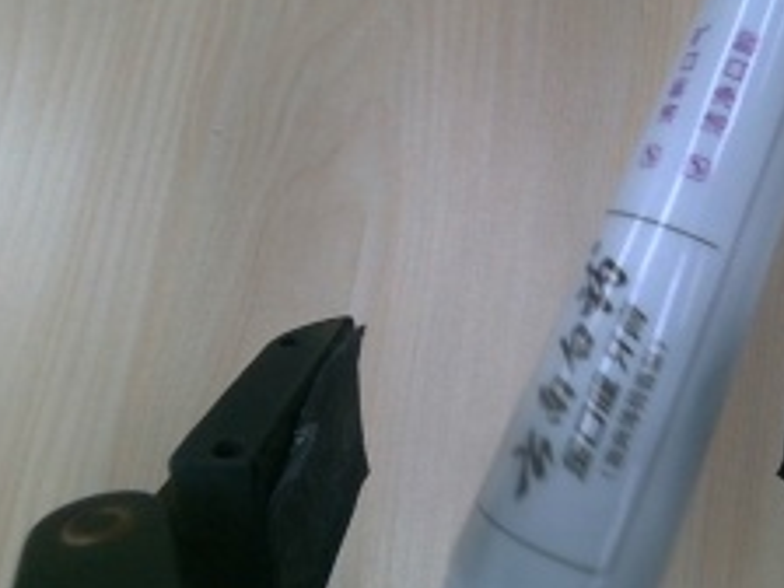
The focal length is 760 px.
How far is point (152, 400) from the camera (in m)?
0.204
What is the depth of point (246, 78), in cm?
21.9
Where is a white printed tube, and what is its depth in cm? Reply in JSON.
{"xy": [572, 523], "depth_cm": 9.7}
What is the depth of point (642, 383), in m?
0.097
